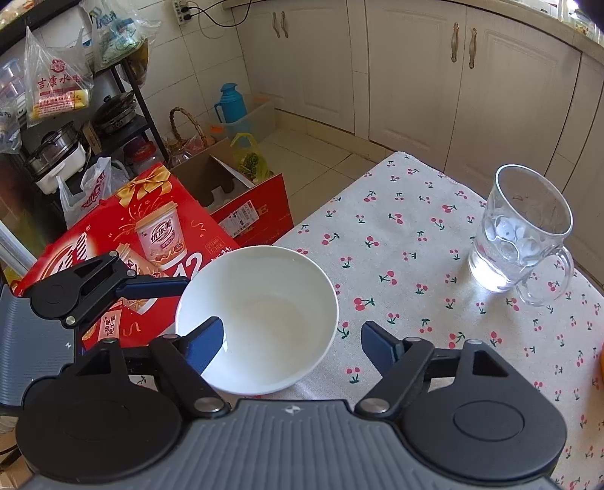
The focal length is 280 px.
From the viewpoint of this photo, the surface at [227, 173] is 35.8 inches away.
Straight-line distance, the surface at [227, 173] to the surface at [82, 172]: 23.5 inches.
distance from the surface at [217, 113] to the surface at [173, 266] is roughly 51.4 inches
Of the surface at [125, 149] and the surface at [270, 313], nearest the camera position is the surface at [270, 313].
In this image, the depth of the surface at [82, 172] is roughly 32.7 inches.
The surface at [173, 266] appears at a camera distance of 12.7 inches.
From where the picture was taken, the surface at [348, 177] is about 47.4 inches away.
